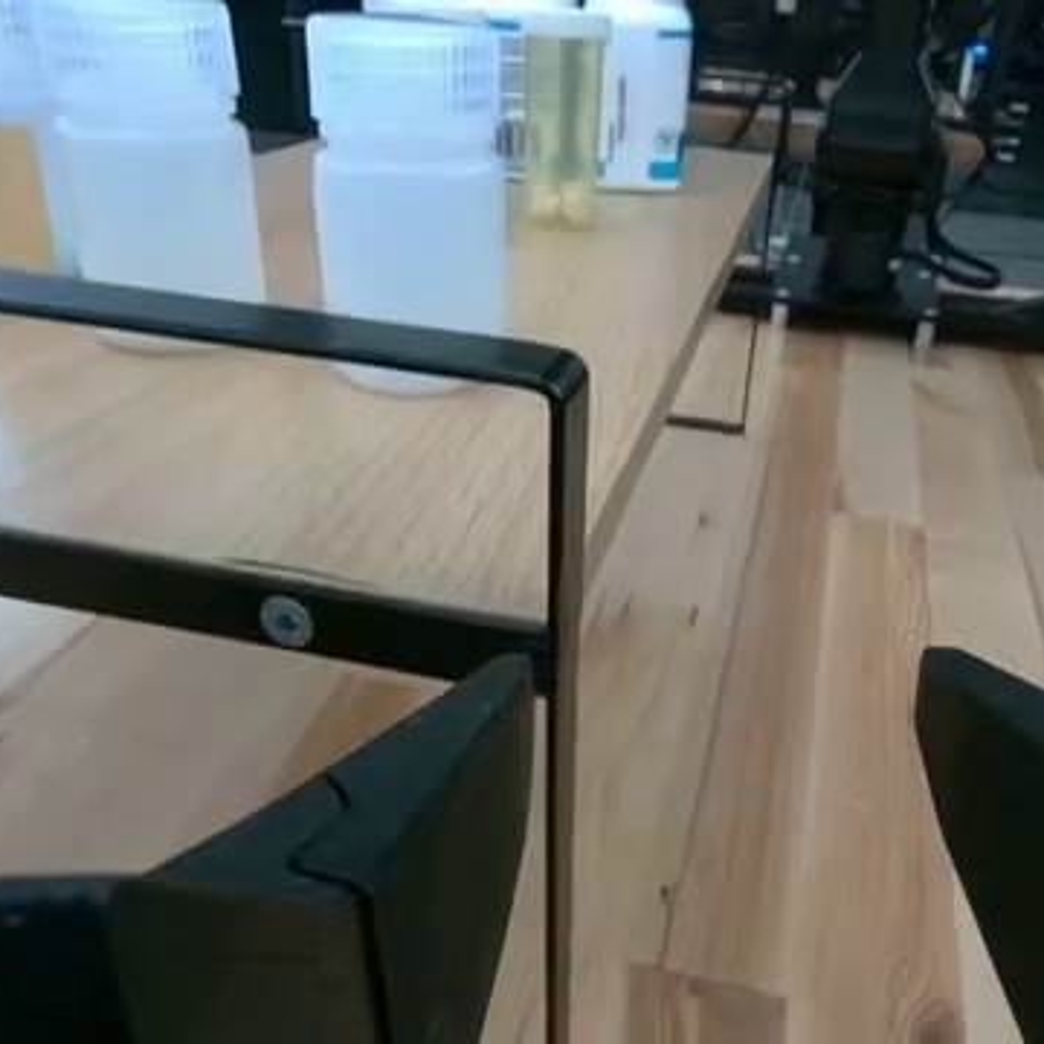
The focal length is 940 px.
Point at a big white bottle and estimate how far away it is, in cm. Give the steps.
Location: (137, 56)
Edges: (66, 164), (243, 137)
Size in pixels = √((243 - 66)² + (164 - 137)²) = 179 px
Physical size ≈ 3.0 cm
Depth = focal length · physical size / size in pixels = 940 · 3.0 / 179 = 15.8 cm
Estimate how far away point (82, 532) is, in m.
0.128
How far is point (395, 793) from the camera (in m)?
0.071
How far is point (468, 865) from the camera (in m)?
0.080
